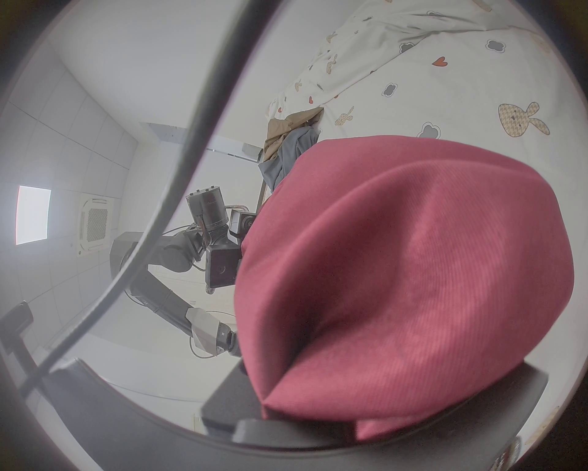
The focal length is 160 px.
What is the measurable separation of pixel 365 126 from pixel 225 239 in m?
0.412

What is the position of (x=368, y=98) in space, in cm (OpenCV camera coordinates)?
(20.5, -37.5, 32.4)

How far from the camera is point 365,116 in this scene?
33.4 centimetres

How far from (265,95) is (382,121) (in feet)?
4.306

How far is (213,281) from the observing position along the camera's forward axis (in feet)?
0.586

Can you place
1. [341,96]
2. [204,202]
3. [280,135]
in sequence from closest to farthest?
[204,202], [341,96], [280,135]

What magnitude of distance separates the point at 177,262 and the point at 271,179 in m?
0.530

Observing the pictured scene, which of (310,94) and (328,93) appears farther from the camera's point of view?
(310,94)

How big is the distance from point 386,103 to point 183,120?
234.1cm

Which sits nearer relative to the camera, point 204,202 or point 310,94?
point 204,202

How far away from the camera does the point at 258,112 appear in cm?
131.7

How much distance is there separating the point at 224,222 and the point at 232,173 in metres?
3.447

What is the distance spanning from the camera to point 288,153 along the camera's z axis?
1.912 feet

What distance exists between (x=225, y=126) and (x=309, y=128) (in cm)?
164.5

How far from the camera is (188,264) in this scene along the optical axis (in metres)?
0.249

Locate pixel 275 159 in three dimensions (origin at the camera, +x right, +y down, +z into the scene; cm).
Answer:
(-7.8, -32.5, 63.6)

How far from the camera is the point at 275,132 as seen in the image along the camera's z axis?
2.072 feet

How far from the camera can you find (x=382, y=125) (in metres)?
0.279

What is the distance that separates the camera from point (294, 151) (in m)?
0.568

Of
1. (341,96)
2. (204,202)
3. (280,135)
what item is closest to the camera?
(204,202)

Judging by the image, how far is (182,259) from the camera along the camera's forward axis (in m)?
0.243

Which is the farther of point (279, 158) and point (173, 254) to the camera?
point (279, 158)

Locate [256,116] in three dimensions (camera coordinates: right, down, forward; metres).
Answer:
(-0.383, -1.247, 1.399)
